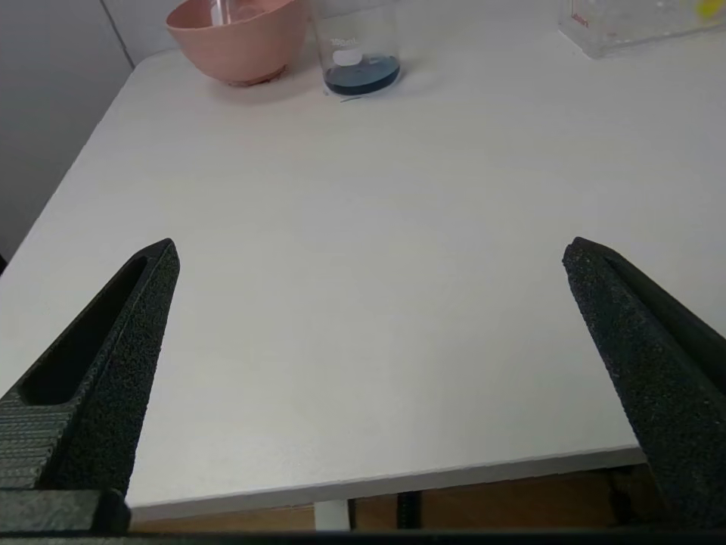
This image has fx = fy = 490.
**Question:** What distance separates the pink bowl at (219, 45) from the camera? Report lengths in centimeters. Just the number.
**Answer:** 45.3

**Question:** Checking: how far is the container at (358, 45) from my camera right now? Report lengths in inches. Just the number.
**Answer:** 16.5

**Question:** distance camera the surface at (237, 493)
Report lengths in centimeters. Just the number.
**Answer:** 21.3

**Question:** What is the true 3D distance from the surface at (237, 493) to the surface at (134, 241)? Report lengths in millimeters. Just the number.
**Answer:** 217

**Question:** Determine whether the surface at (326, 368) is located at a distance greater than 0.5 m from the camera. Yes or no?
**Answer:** no

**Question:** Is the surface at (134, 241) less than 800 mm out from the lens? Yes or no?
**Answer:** yes

